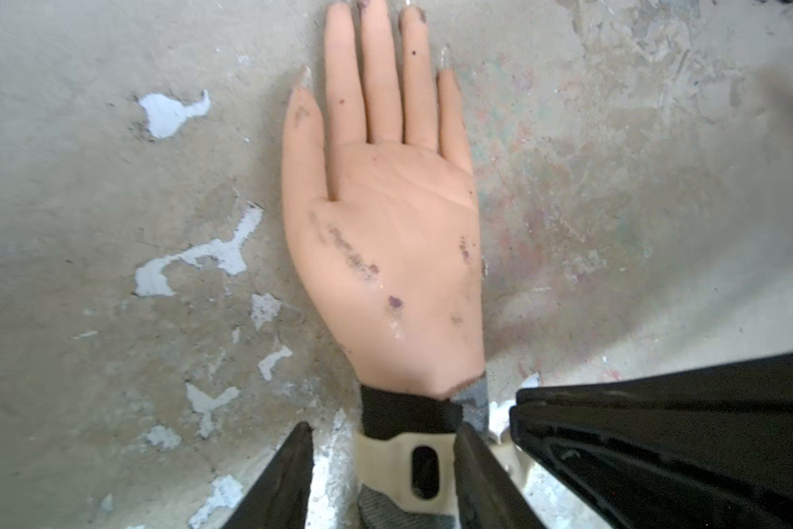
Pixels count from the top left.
the beige strap at column 382, row 458 distance from fingertips = 1.2 cm.
